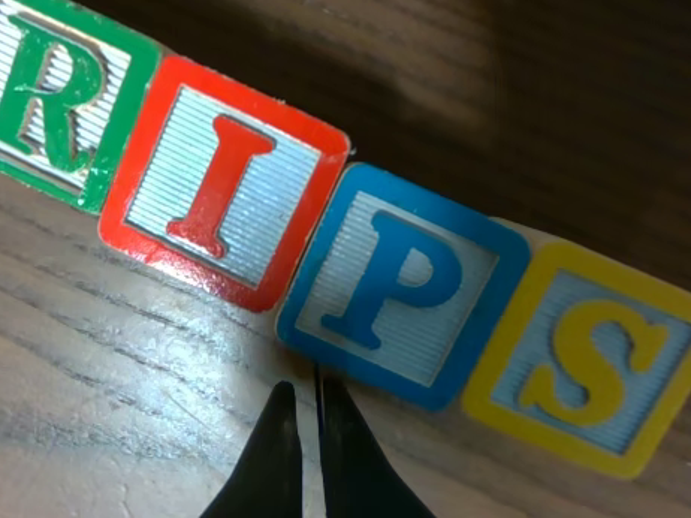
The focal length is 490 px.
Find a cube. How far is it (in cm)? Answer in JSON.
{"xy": [410, 271], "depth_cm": 7.1}
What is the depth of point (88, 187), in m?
0.074
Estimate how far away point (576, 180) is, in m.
0.096
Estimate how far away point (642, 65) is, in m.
0.092
